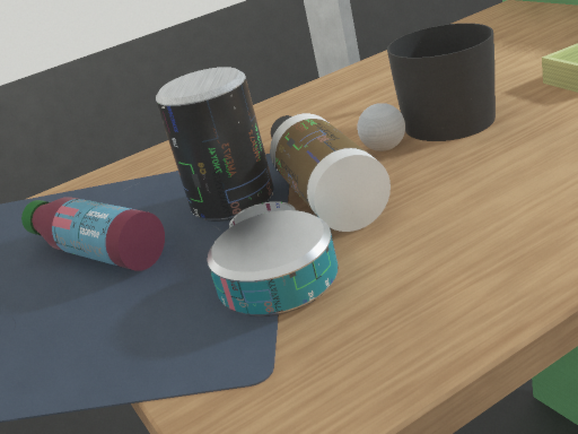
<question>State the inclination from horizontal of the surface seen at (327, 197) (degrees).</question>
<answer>90°.</answer>
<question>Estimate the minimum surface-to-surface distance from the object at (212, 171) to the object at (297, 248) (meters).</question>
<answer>0.066 m.</answer>
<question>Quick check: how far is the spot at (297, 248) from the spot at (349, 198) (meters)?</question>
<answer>0.079 m.</answer>
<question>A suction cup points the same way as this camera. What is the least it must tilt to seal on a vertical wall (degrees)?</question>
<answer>27°.</answer>
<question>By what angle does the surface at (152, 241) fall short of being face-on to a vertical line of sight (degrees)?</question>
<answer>90°.</answer>
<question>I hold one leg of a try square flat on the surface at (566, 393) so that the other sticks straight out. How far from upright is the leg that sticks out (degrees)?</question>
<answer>90°.</answer>
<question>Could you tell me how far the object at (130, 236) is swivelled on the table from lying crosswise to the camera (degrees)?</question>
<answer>37°.</answer>
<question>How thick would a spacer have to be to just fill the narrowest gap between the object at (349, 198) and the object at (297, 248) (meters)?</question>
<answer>0.011 m.</answer>
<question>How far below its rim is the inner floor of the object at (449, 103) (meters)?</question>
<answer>0.077 m.</answer>
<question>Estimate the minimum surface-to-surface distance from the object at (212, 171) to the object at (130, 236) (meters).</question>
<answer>0.043 m.</answer>
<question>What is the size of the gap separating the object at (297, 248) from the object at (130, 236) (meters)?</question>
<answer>0.072 m.</answer>
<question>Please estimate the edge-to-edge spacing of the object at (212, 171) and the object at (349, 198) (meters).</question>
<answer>0.004 m.</answer>
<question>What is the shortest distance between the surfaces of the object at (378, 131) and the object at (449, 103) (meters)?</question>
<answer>0.007 m.</answer>
